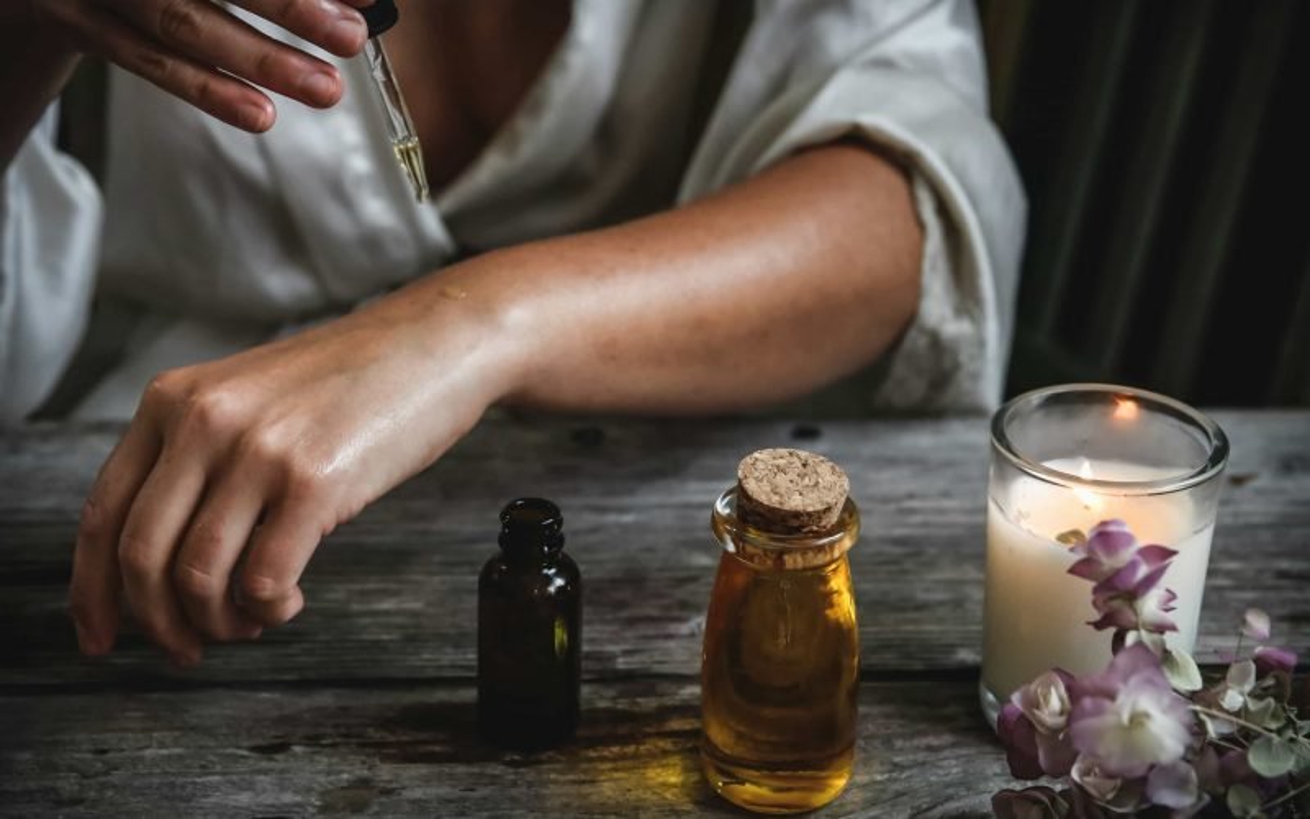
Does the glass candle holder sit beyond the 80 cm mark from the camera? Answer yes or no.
No.
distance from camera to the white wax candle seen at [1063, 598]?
About 60.4 cm.
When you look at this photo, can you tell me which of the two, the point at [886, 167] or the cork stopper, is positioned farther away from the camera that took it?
The point at [886, 167].
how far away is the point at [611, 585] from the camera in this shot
About 70.1 cm.
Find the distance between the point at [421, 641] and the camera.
About 67.5 cm.
